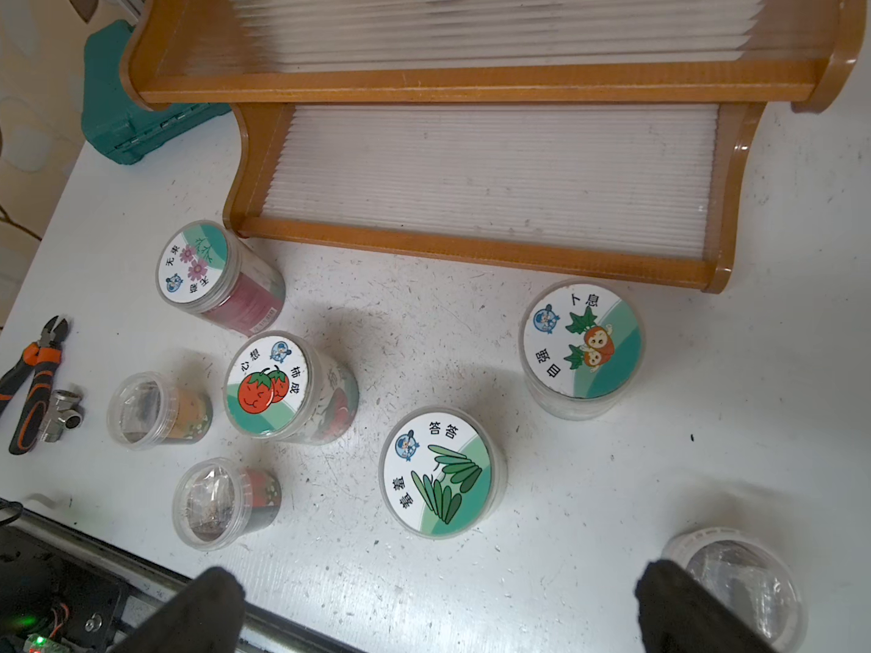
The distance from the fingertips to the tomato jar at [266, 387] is 273 millimetres.
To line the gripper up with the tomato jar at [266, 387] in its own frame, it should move 136 millimetres left and 80 millimetres down.
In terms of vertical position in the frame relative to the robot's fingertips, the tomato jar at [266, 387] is further up.
